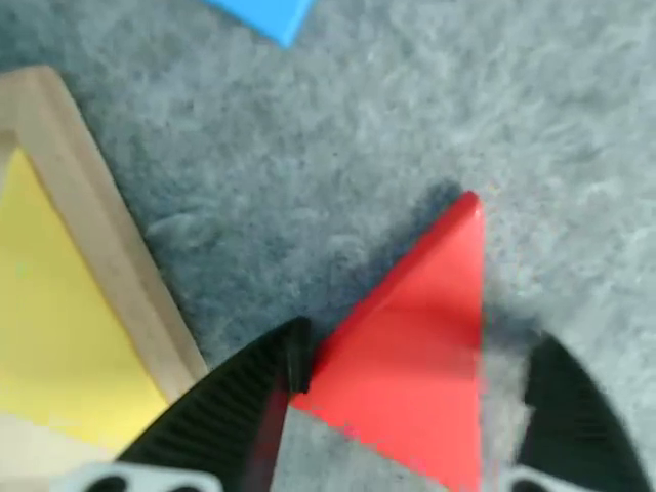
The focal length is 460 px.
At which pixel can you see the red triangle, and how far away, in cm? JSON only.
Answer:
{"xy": [410, 380], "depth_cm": 11.5}

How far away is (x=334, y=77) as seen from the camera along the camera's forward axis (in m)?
0.091

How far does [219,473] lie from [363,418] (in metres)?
0.053

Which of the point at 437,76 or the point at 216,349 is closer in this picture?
the point at 437,76

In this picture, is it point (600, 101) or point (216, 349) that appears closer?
point (600, 101)

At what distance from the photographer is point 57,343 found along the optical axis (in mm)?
107

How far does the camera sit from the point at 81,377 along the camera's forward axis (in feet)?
0.366

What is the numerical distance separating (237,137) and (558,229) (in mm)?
73

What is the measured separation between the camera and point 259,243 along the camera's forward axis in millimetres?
106

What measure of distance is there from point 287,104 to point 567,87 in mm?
55

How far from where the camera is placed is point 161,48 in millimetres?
89

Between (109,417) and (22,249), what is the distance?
0.157 feet

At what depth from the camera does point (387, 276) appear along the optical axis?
10.8 cm

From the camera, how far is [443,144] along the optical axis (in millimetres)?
96

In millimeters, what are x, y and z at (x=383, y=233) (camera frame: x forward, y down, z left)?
(105, -3, -10)

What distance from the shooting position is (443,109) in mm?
93

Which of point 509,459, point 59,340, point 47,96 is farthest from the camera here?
point 509,459

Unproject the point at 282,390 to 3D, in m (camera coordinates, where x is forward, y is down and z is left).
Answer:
(0.103, 0.032, 0.013)
